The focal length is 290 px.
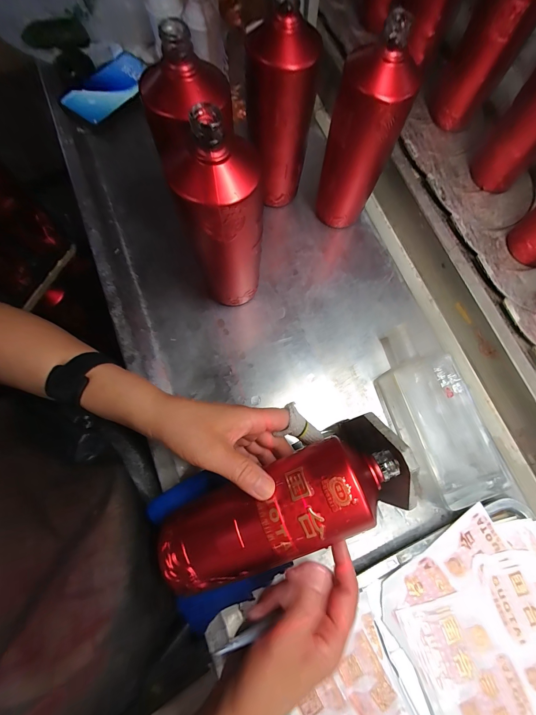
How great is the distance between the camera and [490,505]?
32.4 cm

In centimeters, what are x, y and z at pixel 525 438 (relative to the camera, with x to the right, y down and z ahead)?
(35.8, 11.4, 37.3)

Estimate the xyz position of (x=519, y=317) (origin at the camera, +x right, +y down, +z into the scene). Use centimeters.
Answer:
(35.4, -5.3, 38.9)

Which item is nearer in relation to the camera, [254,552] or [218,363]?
[254,552]

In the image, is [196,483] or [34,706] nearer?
[34,706]

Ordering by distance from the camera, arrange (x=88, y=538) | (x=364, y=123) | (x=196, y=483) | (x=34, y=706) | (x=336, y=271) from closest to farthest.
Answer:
(x=34, y=706)
(x=88, y=538)
(x=196, y=483)
(x=364, y=123)
(x=336, y=271)

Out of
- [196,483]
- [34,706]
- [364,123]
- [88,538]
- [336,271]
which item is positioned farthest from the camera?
[336,271]

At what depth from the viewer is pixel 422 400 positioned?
333 mm

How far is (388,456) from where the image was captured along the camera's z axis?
248 millimetres

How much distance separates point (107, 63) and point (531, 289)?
0.788 meters

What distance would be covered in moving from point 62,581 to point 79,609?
0.025m

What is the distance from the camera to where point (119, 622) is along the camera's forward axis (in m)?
0.221

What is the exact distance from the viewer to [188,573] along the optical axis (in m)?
0.225

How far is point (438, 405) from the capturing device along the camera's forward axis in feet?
1.088

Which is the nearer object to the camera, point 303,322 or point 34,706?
point 34,706

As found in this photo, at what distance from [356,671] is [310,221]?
0.577m

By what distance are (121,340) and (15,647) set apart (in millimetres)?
292

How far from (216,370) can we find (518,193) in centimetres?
56.8

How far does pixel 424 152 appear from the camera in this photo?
1.598 ft

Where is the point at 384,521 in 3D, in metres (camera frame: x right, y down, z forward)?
(0.144, 0.203, 0.332)

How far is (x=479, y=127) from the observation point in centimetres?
50.4

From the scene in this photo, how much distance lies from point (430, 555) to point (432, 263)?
1.327 feet

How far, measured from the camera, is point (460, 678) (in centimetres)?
27.6
